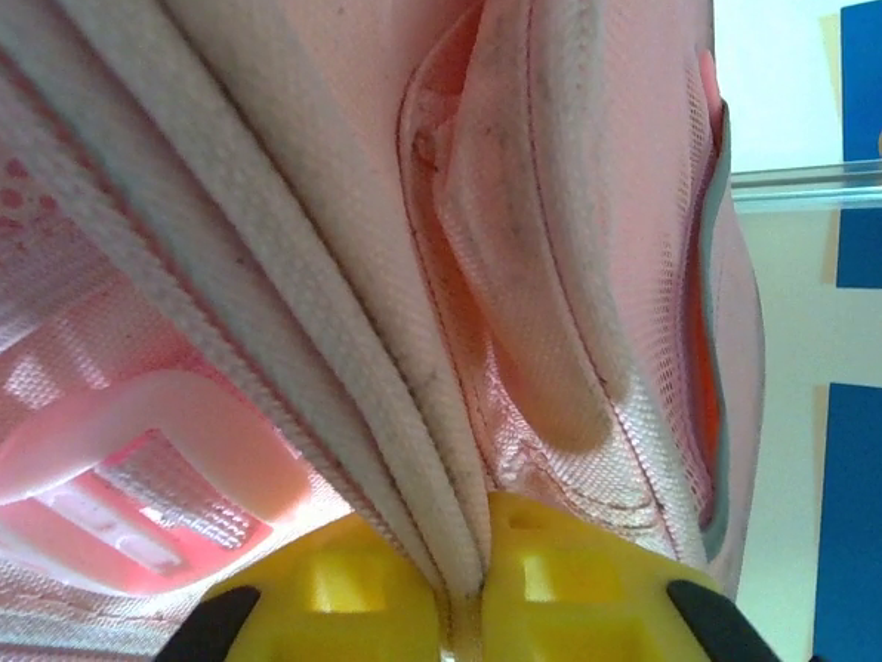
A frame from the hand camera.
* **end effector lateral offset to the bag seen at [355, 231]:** Left by 11mm
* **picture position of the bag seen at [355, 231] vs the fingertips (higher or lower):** Higher
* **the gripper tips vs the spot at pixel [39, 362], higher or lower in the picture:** Lower
